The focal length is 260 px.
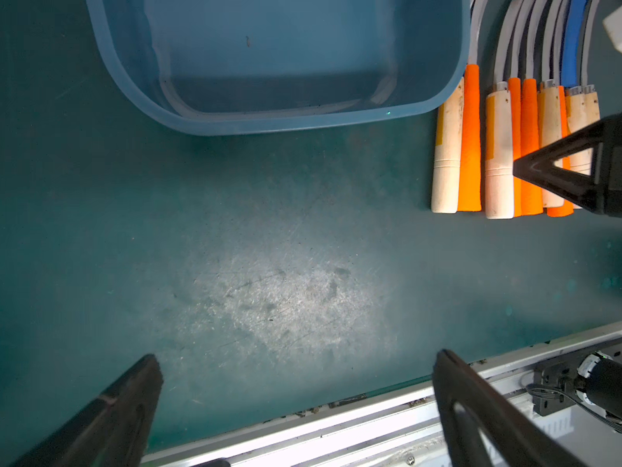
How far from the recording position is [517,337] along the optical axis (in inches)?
14.79

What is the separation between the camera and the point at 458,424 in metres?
0.085

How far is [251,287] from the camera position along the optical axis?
24.3 centimetres

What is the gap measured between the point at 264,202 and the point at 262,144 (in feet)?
0.159

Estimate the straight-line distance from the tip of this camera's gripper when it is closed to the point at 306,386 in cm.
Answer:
20.6

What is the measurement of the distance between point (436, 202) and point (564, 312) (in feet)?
0.926

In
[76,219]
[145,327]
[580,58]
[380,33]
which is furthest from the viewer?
[580,58]

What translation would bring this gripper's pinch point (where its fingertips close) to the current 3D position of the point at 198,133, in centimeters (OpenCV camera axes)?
(-5.8, -10.4, 5.2)

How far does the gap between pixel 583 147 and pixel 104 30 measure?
13.57 inches

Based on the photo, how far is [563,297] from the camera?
0.398 metres

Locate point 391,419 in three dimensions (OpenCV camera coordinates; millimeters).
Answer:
(91, 201, 315)

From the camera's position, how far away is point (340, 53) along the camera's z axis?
24.1cm

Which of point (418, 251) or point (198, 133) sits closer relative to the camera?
point (198, 133)

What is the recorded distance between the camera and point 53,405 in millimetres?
198

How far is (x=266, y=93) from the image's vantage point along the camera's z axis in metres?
0.223

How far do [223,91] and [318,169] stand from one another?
10.5cm

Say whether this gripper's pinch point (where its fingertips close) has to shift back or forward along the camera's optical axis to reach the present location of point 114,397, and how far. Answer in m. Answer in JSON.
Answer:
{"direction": "back", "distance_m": 0.029}

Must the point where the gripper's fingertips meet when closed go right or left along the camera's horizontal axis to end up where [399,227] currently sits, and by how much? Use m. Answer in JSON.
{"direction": "right", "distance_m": 0.102}

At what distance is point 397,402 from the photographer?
313mm

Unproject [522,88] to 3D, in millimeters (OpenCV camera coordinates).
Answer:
(244, -158, 323)

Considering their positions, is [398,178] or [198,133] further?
[398,178]

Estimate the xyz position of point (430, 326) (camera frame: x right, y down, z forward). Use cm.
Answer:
(13.9, 10.2, 32.3)

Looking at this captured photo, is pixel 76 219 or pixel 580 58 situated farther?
pixel 580 58

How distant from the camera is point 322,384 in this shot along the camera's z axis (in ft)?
0.928

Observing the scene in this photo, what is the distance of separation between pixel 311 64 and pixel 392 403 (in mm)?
345

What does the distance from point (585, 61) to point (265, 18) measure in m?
0.393

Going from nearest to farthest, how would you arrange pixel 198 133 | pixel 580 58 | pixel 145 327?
pixel 198 133
pixel 145 327
pixel 580 58
